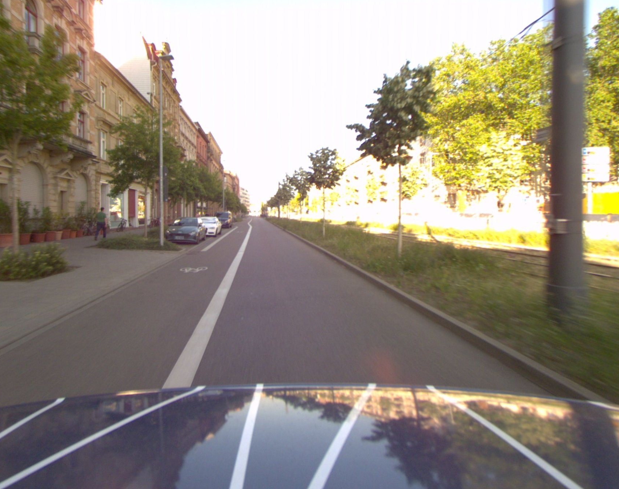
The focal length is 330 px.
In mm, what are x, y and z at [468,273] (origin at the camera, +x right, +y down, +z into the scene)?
(3570, 645, 8478)

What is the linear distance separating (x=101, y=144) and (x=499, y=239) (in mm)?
24911

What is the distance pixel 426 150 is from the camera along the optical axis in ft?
168

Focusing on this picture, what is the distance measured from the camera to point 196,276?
8992 millimetres

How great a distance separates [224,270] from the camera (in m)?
9.96

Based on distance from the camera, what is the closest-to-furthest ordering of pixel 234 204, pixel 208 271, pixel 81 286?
pixel 81 286 → pixel 208 271 → pixel 234 204

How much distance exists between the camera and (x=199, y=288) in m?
7.51

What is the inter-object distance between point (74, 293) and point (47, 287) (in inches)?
39.0

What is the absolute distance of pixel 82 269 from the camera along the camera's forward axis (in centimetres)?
895

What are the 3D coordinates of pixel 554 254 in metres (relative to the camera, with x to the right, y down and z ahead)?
(2.69, 0.09, 4.25)

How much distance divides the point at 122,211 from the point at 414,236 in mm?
22991

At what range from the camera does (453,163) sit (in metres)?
43.7

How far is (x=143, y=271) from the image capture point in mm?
9548

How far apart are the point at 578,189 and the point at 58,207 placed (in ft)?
69.9

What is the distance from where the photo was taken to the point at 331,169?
59.3 ft

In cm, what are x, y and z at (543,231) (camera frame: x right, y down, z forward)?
(258, -17, 422)

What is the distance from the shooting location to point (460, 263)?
8769mm

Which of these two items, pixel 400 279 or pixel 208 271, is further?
pixel 208 271

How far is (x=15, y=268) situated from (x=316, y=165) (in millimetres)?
14262

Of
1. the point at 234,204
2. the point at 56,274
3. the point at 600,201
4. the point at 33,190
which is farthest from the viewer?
the point at 234,204

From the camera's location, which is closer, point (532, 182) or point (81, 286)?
point (81, 286)

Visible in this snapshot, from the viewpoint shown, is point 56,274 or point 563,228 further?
point 56,274

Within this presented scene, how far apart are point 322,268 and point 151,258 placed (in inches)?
257
